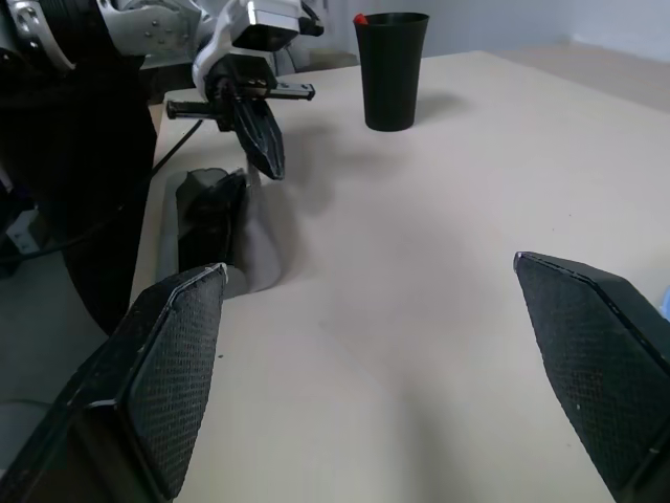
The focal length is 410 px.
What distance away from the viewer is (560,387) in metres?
0.082

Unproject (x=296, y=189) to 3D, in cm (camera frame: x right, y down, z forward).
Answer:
(-3.0, -5.7, 38.3)

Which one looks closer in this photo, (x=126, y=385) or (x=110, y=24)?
(x=126, y=385)

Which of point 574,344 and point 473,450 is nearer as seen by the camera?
point 574,344

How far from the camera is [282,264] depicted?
0.298 m

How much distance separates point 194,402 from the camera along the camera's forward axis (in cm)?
7.6

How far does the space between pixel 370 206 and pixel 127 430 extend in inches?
11.90

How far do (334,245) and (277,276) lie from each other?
0.164 ft

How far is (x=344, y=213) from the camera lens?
34.2 cm

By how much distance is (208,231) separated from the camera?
0.317 m

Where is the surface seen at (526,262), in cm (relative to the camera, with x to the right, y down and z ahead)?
(4.8, 0.3, 9.9)

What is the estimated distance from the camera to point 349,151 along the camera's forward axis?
44.4 centimetres

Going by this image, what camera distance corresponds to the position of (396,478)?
17.3 centimetres

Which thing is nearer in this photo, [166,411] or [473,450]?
[166,411]

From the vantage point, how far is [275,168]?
0.310 meters

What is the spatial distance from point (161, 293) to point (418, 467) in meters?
0.147

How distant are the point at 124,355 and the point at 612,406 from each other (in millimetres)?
79

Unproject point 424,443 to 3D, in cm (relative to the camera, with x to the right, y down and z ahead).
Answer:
(4.2, 8.6, 18.3)

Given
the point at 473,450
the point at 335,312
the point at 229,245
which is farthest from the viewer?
the point at 229,245

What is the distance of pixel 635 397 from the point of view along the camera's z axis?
62 mm

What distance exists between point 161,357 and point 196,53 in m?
0.350

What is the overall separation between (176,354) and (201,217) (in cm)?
27.0

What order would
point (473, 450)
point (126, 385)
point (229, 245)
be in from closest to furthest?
point (126, 385) → point (473, 450) → point (229, 245)
